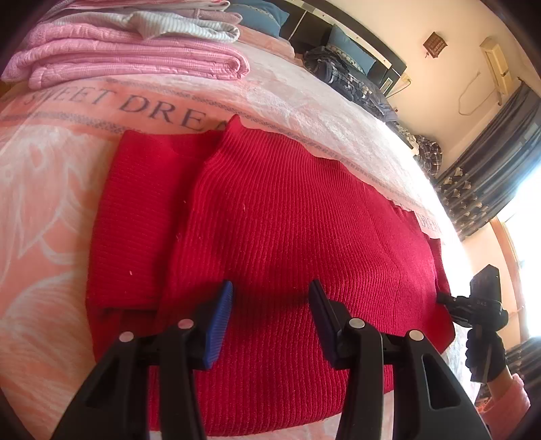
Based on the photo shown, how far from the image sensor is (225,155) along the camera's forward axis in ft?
0.563

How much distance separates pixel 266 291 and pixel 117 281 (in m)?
0.089

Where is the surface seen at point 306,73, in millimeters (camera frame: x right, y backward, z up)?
(171, -762, 733)

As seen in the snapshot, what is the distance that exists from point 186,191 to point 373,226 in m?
0.205

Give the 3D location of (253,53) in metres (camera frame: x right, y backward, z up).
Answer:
(-0.064, -0.570, 0.662)

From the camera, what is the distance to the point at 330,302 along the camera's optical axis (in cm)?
9.3

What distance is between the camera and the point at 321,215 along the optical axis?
18.5cm

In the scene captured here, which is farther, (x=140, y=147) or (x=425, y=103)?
(x=425, y=103)

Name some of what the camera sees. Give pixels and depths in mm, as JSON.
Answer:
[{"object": "red ribbed knit garment", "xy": [277, 216], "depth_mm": 159}]

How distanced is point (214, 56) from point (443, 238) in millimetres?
722

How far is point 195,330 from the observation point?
0.234ft

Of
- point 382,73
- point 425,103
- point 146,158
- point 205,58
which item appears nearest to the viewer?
point 146,158

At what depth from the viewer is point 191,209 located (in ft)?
0.422

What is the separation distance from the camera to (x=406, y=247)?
0.816ft

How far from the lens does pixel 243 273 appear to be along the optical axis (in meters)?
0.124

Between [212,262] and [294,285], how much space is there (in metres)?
0.055

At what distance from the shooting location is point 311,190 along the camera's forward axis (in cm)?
20.2

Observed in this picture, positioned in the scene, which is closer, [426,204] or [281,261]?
[281,261]
